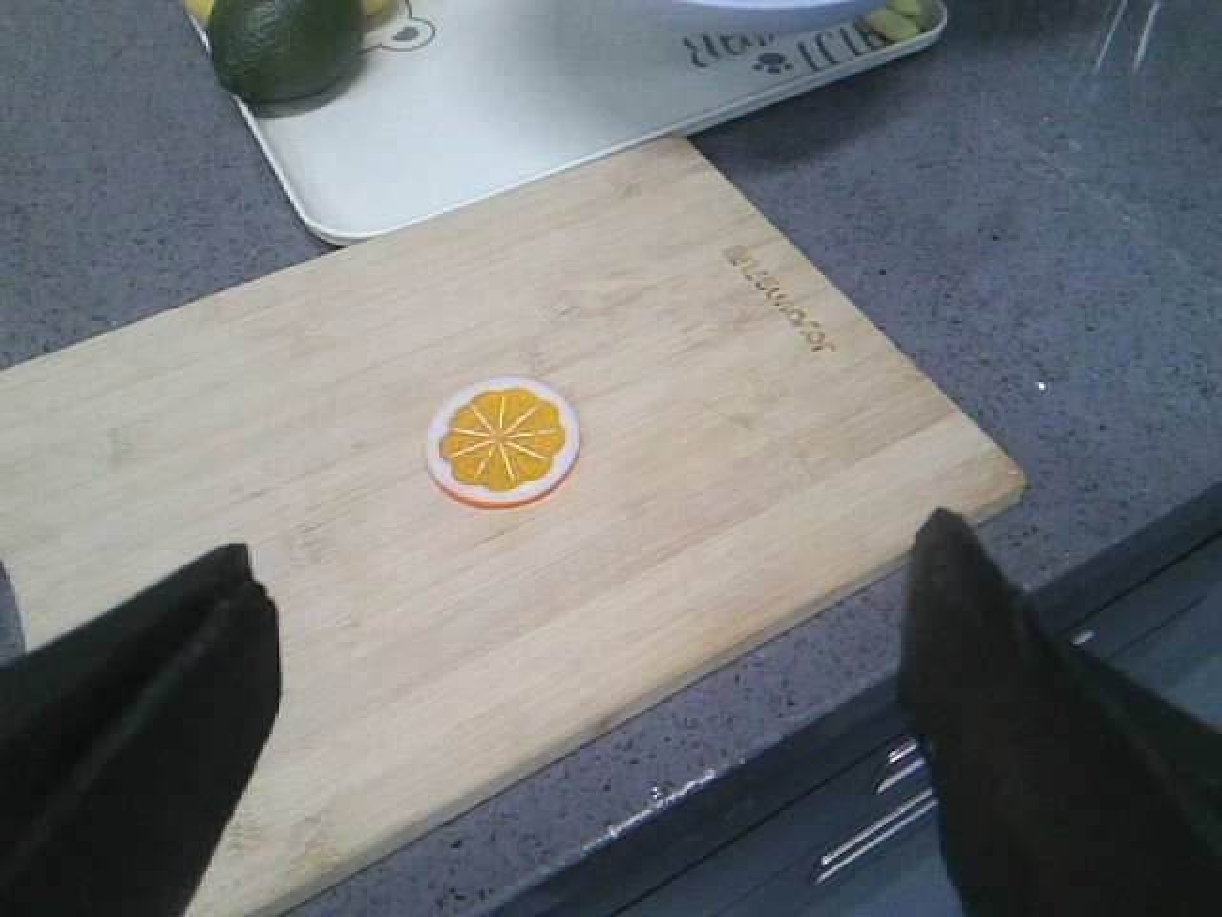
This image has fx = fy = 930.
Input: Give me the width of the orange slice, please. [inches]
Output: 2.2
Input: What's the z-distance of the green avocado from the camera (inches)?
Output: 18.4
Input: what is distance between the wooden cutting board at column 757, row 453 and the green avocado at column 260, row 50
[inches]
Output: 12.7
